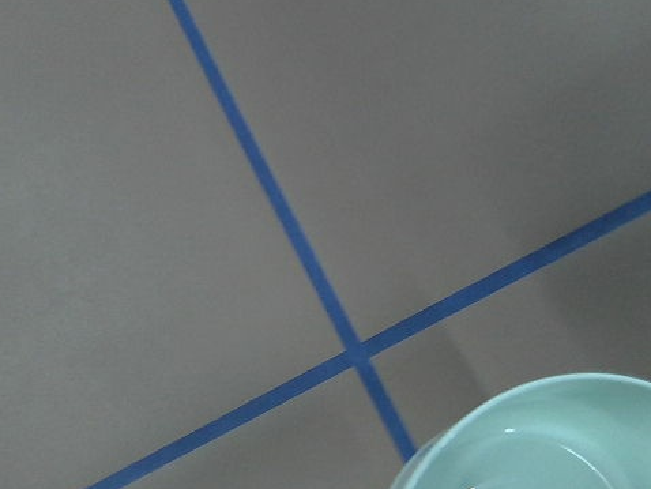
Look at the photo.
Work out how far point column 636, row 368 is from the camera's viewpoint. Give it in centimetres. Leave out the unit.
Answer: 32.3
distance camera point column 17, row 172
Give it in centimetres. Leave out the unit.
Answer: 45.2
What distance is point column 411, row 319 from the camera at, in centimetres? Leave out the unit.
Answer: 35.8
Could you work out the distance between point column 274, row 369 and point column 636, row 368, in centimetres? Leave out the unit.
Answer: 19.7
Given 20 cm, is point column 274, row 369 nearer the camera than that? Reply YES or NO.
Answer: NO
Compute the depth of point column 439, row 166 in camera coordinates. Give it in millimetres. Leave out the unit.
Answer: 375
